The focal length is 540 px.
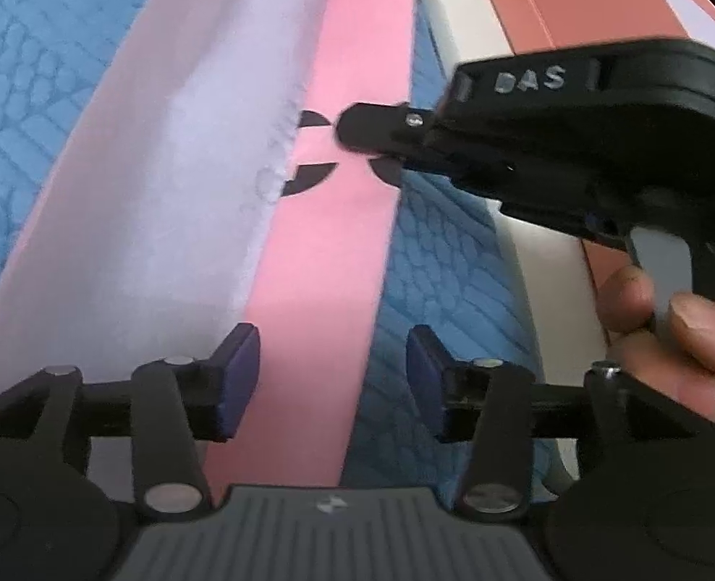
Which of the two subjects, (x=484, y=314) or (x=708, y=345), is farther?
(x=484, y=314)

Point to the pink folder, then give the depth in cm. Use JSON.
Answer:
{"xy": [343, 163], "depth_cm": 19.4}

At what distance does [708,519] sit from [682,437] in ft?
0.083

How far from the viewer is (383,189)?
7.37 inches

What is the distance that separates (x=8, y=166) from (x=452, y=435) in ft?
0.565

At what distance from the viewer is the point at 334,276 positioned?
0.574ft

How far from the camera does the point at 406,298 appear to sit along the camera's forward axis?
0.233 m

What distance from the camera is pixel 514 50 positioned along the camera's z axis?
367 millimetres

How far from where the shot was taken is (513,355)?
0.834ft

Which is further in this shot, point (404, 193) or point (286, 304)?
point (404, 193)

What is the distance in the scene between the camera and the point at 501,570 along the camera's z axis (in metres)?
0.052

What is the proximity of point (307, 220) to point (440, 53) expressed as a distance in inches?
8.56

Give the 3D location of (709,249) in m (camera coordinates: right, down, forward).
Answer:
(0.098, -0.007, 0.128)

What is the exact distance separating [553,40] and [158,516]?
0.377 metres

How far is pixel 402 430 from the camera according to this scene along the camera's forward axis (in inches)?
8.35

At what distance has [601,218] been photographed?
0.160 metres

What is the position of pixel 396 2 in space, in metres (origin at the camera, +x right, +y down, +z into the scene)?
(0.019, -0.129, 0.223)

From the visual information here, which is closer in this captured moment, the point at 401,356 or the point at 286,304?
the point at 286,304
